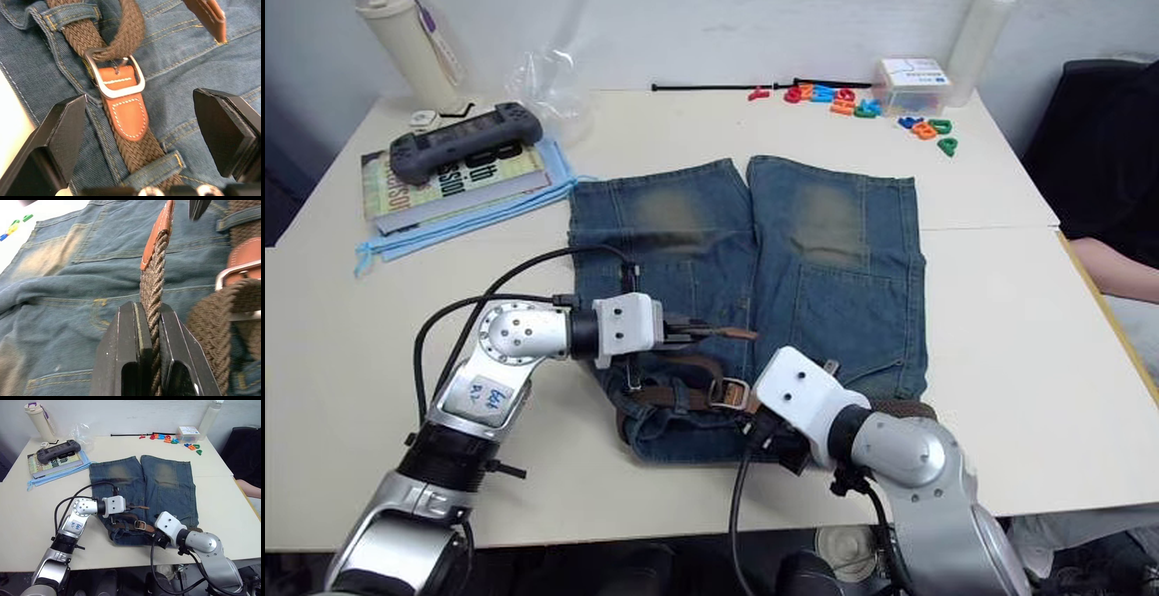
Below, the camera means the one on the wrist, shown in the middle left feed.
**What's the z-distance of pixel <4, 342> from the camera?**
22.7 cm

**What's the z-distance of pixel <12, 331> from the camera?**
23.1 cm

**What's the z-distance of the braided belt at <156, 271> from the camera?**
7.8 cm

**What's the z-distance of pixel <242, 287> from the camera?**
9.5 cm

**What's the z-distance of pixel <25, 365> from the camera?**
19.6 cm

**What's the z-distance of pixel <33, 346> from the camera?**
20.7 cm

